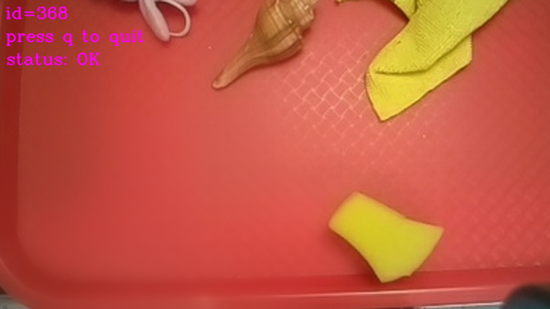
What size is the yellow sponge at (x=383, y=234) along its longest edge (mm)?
57 mm
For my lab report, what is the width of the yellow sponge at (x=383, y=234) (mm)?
33 mm
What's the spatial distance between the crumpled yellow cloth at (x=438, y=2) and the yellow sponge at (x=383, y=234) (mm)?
137 mm
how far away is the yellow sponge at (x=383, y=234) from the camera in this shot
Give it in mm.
254 mm
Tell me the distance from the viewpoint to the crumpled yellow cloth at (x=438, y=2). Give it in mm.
265 mm
